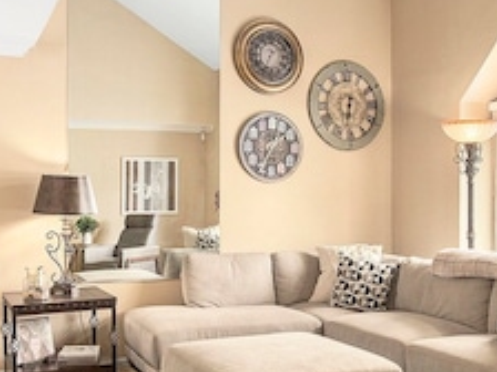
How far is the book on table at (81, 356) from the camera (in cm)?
448.4
